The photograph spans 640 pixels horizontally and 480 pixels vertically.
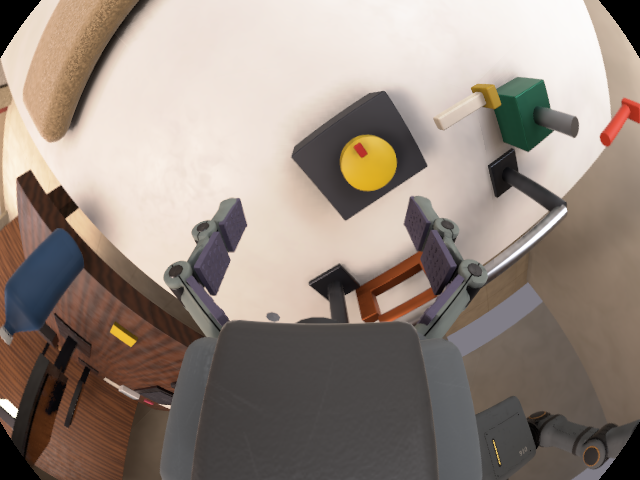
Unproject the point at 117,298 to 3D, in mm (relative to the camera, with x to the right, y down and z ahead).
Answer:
(-495, 143, 368)

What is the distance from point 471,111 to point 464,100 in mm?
13

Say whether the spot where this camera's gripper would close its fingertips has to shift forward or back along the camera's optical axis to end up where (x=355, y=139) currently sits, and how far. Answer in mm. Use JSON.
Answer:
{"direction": "forward", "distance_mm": 54}

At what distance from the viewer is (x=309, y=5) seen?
0.514ft

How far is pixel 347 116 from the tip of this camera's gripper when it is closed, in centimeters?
11.8

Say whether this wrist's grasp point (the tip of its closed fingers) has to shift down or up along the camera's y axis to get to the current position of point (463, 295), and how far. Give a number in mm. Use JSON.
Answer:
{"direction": "down", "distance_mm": 43}

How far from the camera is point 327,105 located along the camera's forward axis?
23.6 centimetres

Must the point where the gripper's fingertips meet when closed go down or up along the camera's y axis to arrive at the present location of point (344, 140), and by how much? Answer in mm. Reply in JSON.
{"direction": "up", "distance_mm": 81}

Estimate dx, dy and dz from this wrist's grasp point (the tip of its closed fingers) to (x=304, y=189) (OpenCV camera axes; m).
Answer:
(-0.024, -0.050, 0.161)

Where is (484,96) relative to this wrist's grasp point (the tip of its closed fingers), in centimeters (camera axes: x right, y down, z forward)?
(15.9, -12.2, 0.5)

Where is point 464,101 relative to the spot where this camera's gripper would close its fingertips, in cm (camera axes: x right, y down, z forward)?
(13.6, -11.4, 1.4)

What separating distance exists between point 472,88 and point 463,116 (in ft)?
0.138

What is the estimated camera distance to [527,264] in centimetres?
155.3

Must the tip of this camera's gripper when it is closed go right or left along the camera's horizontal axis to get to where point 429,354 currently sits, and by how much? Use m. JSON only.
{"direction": "right", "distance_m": 0.023}

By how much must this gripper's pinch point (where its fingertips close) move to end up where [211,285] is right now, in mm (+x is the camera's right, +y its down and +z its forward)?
(-56, 42, -41)

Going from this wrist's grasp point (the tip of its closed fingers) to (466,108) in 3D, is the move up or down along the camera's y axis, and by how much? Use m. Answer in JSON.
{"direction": "up", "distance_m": 0.107}

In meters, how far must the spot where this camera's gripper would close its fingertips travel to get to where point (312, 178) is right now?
0.103

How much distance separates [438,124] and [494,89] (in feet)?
0.253

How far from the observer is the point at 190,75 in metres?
0.194

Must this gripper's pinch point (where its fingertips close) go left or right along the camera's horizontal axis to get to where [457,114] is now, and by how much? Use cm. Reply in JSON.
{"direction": "right", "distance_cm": 12.7}
